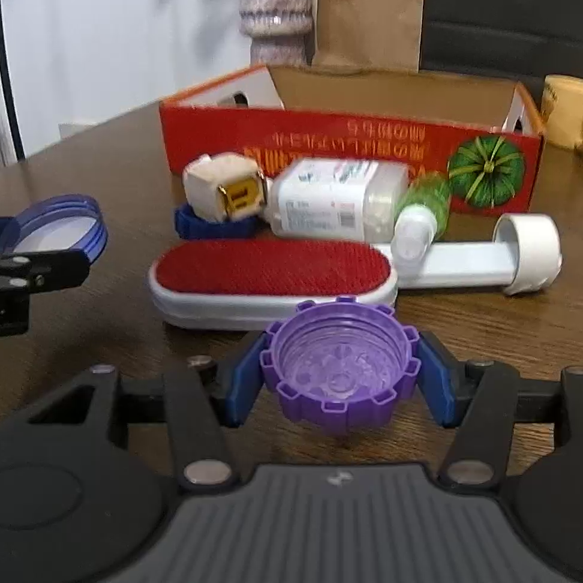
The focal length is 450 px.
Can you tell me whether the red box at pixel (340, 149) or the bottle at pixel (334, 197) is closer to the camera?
The bottle.

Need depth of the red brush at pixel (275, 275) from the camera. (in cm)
Around 21.9 cm.

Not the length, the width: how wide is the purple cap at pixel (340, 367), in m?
Around 0.044 m.

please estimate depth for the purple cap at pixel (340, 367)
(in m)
Around 0.133 m.

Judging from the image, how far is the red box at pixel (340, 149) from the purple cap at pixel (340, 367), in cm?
Around 23.2 cm.

